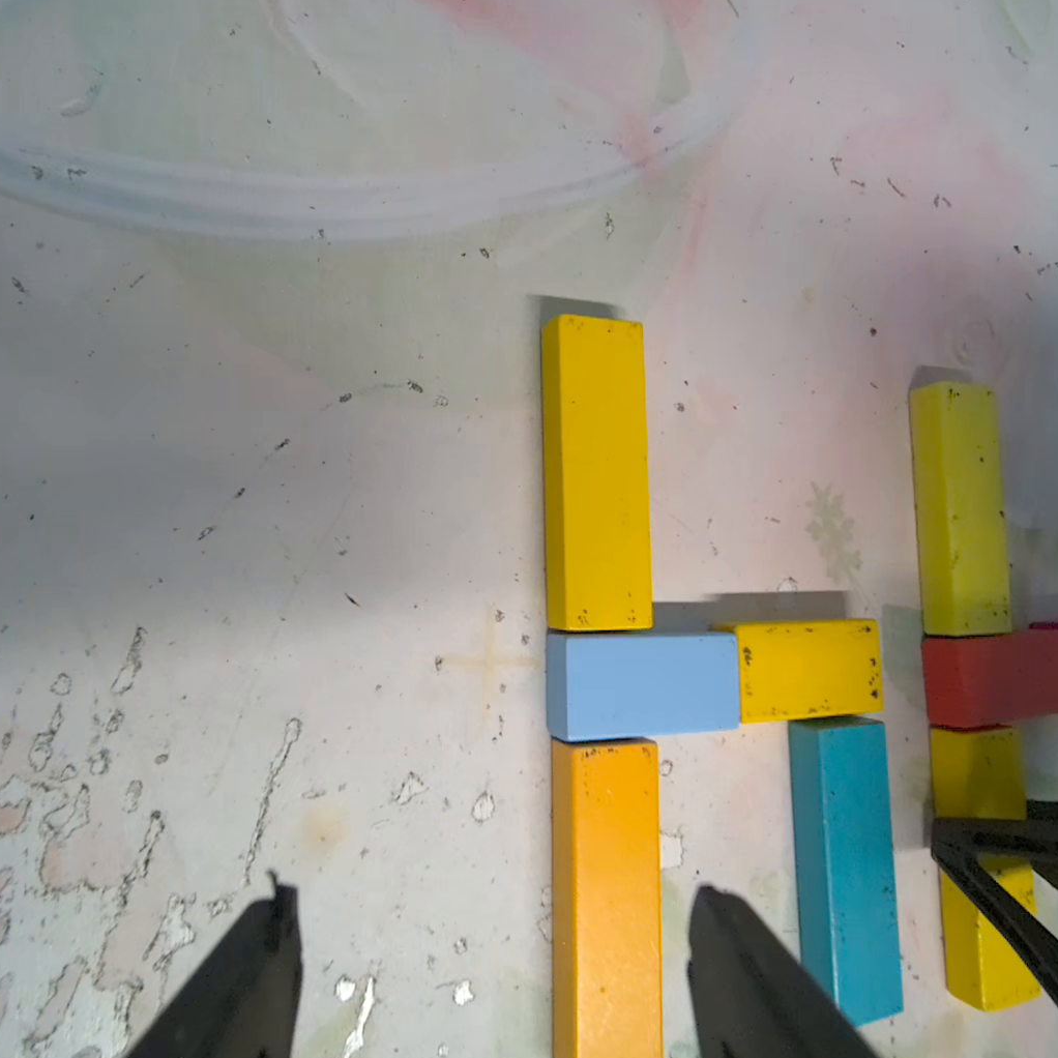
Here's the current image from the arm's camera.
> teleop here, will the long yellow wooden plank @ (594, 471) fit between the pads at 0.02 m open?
No.
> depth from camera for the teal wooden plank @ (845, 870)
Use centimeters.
23 cm.
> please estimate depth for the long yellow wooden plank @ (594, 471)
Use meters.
0.21 m.
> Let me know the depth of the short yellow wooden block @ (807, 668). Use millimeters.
228 mm.
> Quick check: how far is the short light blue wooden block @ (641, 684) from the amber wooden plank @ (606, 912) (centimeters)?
6 cm.
